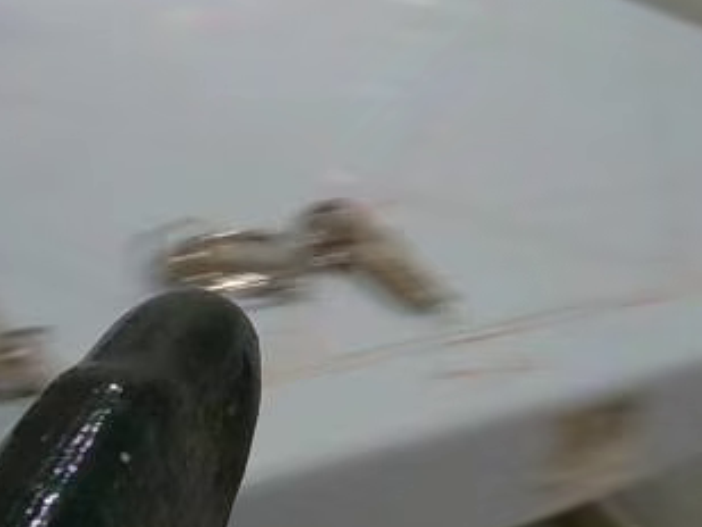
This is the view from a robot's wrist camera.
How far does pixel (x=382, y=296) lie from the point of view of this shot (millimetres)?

283

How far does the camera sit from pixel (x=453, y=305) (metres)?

0.280

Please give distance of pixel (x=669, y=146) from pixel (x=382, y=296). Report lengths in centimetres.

20.3

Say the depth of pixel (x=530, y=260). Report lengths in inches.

12.1

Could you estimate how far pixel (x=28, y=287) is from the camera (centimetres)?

28.1

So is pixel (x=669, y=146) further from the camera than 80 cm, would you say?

no

